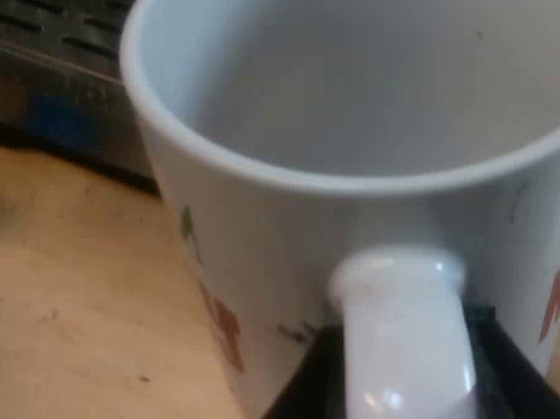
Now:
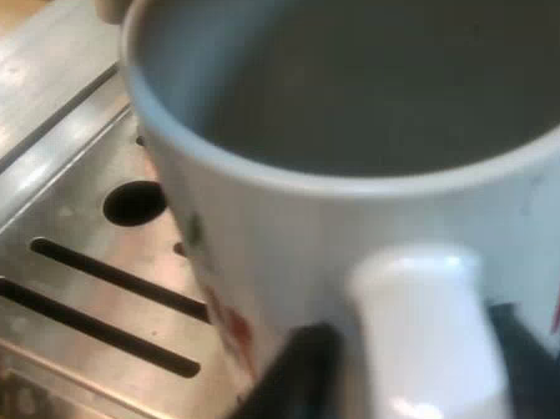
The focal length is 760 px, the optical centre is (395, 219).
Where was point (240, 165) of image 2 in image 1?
moved
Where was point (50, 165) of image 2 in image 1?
out of view
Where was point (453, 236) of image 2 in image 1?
moved
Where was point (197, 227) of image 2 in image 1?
on the gripper
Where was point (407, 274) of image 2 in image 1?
moved
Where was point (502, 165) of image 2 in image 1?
moved
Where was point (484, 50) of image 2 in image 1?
out of view
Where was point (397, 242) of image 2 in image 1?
moved
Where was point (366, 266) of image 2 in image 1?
moved
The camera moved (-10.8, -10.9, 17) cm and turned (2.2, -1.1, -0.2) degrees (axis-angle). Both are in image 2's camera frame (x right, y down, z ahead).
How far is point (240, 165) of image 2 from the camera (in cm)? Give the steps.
Match in image 1: it moved, so can't triangulate
Estimated depth: about 10.1 cm
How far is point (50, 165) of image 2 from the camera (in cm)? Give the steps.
Match in image 1: out of view, so can't triangulate
Estimated depth: about 24.2 cm
